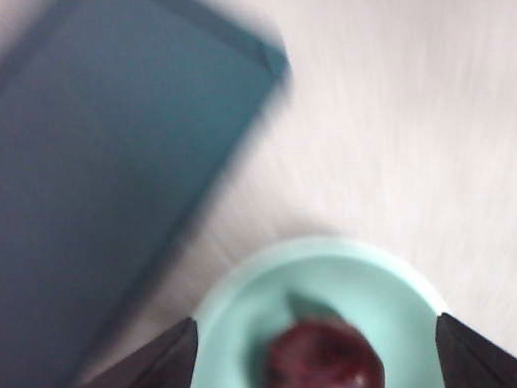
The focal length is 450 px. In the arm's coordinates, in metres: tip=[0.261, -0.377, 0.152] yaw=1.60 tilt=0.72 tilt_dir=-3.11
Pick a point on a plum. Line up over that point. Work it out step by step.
Plum: at (323, 387)
Spot straight below the gripper: (323, 351)
Gap right in the image ≈ 0.000 m
Gap up in the image ≈ -0.014 m
Image right, in the arm's axes = (cos(yaw), sin(yaw)) = (cos(1.60), sin(1.60)) = (-0.029, 1.000)
Image up, in the arm's axes = (-sin(yaw), cos(yaw)) = (-1.000, -0.029)
Move = gap right · image right + gap up · image up = 0.000 · (-0.029, 1.000) + (-0.014) · (-1.000, -0.029) = (0.014, 0.000) m
Target = tip + move = (0.261, -0.377) + (0.014, 0.000) = (0.275, -0.377) m
Length of the move = √(0.014² + 0.000²) = 0.014 m
Lined up before the move (within 0.02 m)? 0.014 < 0.02, so yes
